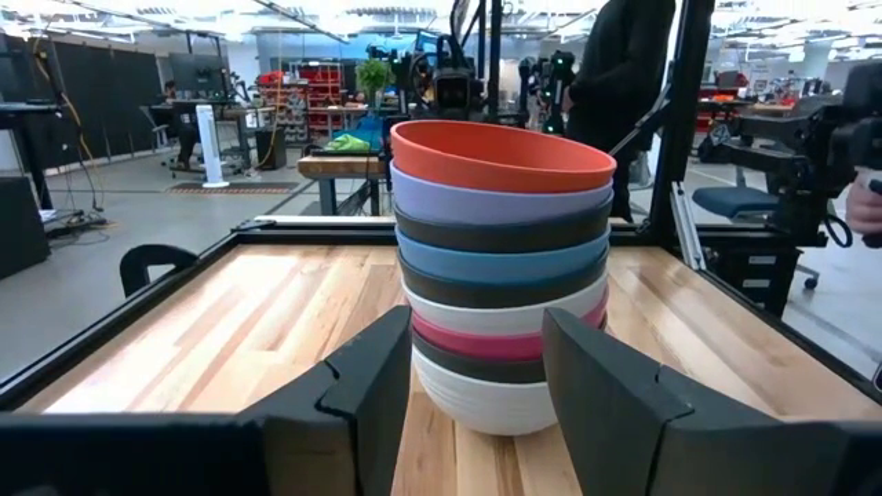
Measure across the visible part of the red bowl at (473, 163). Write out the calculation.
Actual span ≈ 12.5 cm
Edges: (393, 147), (613, 170)
Apparent span = √((613 - 393)² + (170 - 147)²) = 221 px
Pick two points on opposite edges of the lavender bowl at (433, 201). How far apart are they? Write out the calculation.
Actual span ≈ 11.0 cm
Edges: (395, 190), (588, 208)
Apparent span = √((588 - 395)² + (208 - 190)²) = 194 px
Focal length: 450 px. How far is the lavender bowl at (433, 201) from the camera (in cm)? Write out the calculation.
Depth = focal length · actual span / apparent span = 450 · 11.0 / 194 = 25.5 cm
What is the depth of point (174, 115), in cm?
530.2
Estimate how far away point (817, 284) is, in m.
2.860
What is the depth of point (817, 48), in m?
4.206
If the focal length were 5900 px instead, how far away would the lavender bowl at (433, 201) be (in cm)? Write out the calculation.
Depth = focal length · actual span / apparent span = 5900 · 11.0 / 194 = 334.5 cm
